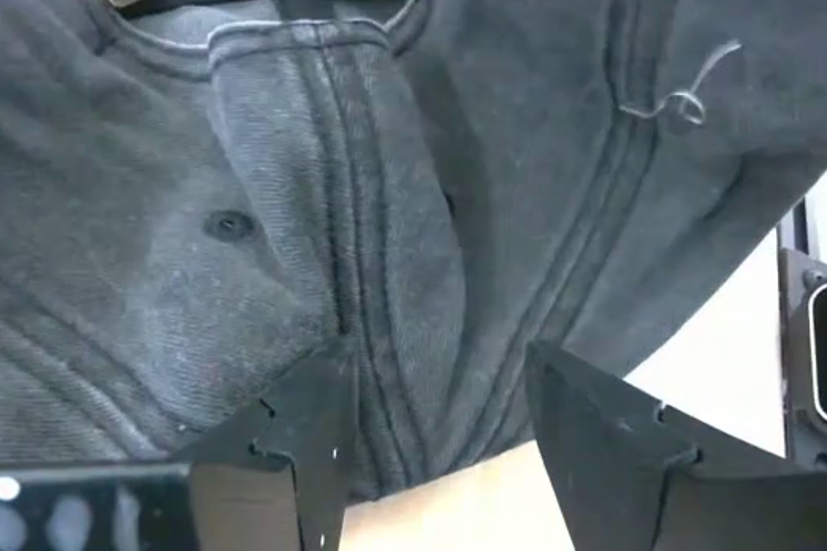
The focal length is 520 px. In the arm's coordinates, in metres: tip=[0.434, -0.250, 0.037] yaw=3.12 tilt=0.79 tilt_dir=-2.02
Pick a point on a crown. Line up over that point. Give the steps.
Crown: pixel (373, 298)
Where the gripper would land: (403, 377)
Error right in the image ≈ -0.009 m
Error up in the image ≈ 0.020 m
Image right, in the arm's axes = (cos(yaw), sin(yaw)) = (cos(3.12), sin(3.12)) = (-1.000, 0.022)
Image up, in the arm's axes = (-sin(yaw), cos(yaw)) = (-0.022, -1.000)
Move = error right × image right + error up × image up = -0.009 × (-1.000, 0.022) + 0.020 × (-0.022, -1.000) = (0.009, -0.020) m
New position = tip + move = (0.434, -0.250) + (0.009, -0.020) = (0.443, -0.270) m
Distance to move = √(0.009² + (-0.020)²) = 0.022 m
Lined up to begin with (within 0.02 m)? 0.022 ≥ 0.02, so no
